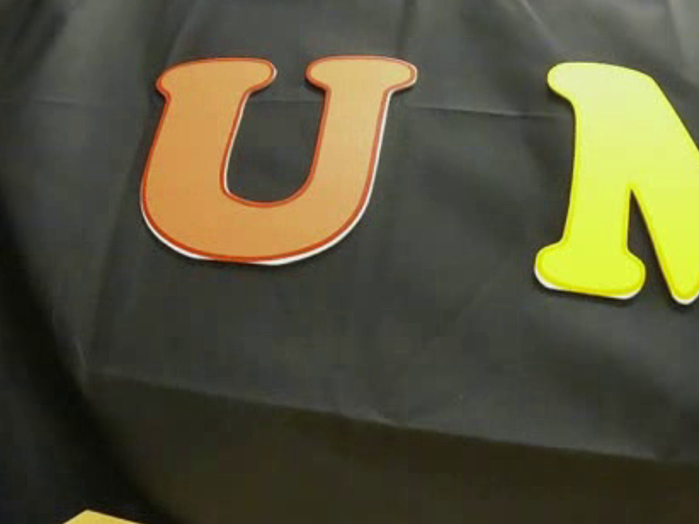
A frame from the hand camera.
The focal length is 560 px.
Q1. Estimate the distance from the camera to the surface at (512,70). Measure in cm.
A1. It's roughly 55.1 centimeters from the lens.

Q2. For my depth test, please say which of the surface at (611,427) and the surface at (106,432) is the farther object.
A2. Farther: the surface at (106,432)

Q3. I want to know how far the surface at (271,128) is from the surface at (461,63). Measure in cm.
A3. ~22.2 centimeters

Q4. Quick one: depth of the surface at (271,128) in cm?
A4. Roughly 57.3 centimeters.

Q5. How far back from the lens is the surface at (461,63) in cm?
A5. The depth is 56.8 centimeters.

